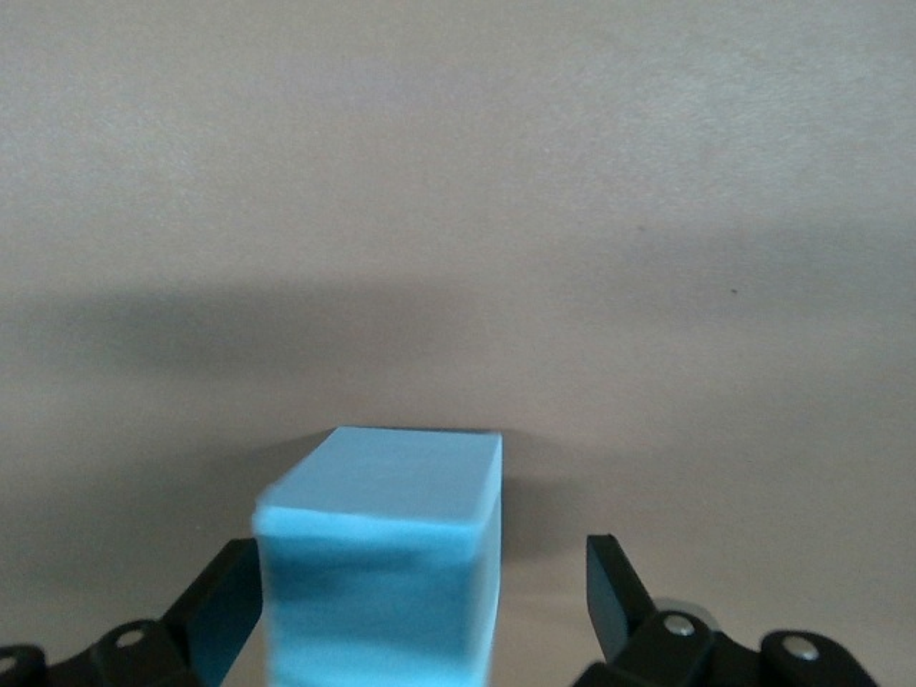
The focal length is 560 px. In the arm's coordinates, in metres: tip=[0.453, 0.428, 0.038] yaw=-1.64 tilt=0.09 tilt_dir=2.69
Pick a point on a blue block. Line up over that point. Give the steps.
Blue block: pixel (387, 501)
Spot straight below the gripper: (425, 547)
Error right in the picture ≈ -0.007 m
Error up in the picture ≈ 0.027 m
Picture right, in the arm's axes = (cos(yaw), sin(yaw)) = (cos(-1.64), sin(-1.64)) = (-0.069, -0.998)
Picture up, in the arm's axes = (-sin(yaw), cos(yaw)) = (0.998, -0.069)
Move = error right × picture right + error up × picture up = -0.007 × (-0.069, -0.998) + 0.027 × (0.998, -0.069) = (0.027, 0.005) m
Goal = tip + move = (0.453, 0.428) + (0.027, 0.005) = (0.480, 0.433) m
Length of the move = √(0.027² + 0.005²) = 0.027 m
Already lined up (within 0.02 m)? 0.027 ≥ 0.02, so no
